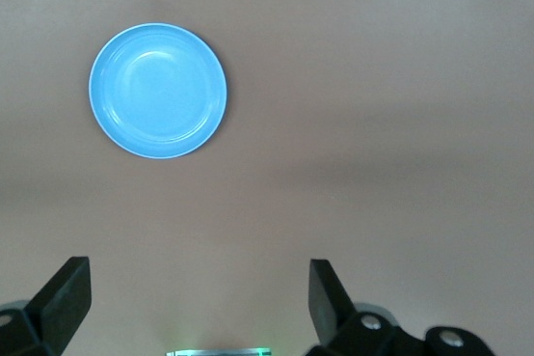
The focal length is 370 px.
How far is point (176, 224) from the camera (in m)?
0.618
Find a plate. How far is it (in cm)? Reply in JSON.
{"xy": [157, 103], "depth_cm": 56.0}
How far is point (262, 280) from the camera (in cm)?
64.4
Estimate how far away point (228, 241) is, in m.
0.626
